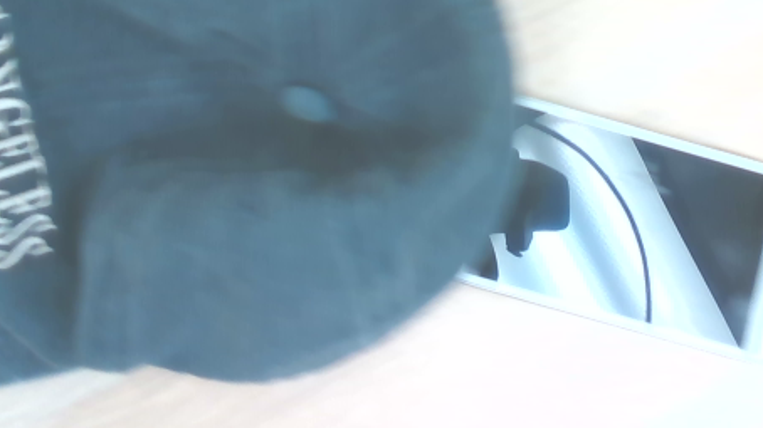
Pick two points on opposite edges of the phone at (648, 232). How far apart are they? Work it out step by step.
Real size ~ 6.6 cm
Edges: (623, 324), (675, 140)
Apparent size = sqrt((675 - 623)**2 + (324 - 140)**2) = 191 px
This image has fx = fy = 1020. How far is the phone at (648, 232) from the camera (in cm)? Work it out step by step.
Depth = focal length * real size / apparent size = 1020 * 6.6 / 191 = 35.2 cm
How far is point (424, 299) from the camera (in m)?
0.295
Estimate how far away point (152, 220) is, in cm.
29.8
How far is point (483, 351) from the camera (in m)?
0.351
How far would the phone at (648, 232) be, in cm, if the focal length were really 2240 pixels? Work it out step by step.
Depth = focal length * real size / apparent size = 2240 * 6.6 / 191 = 77.4 cm
